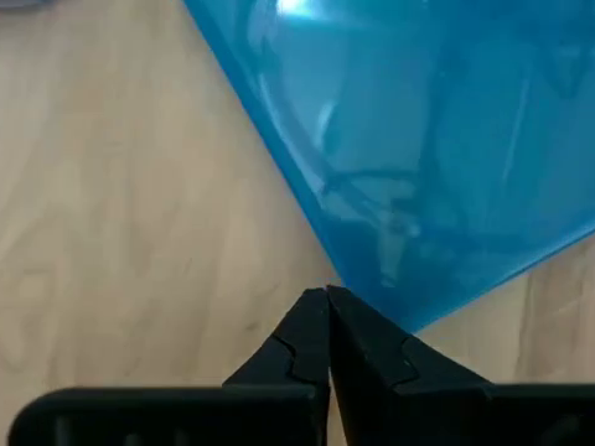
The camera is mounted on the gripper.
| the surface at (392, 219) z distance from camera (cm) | 12.6 |
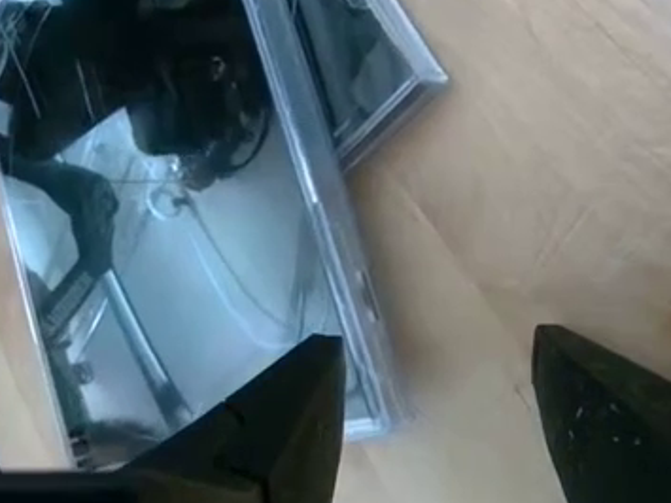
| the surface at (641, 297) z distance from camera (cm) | 9.7 |
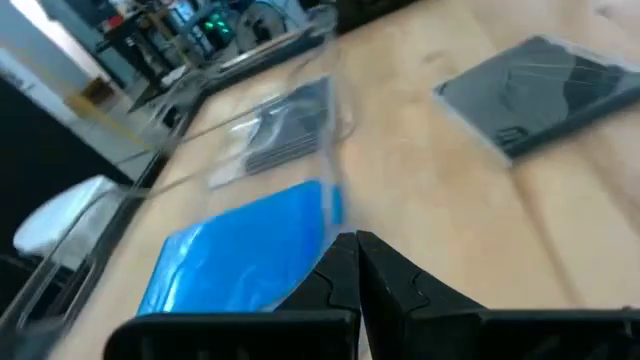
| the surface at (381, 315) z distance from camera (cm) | 7.6 |
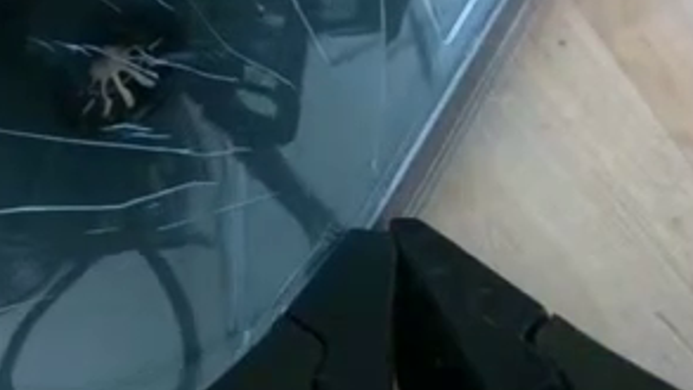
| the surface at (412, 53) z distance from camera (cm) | 11.2 |
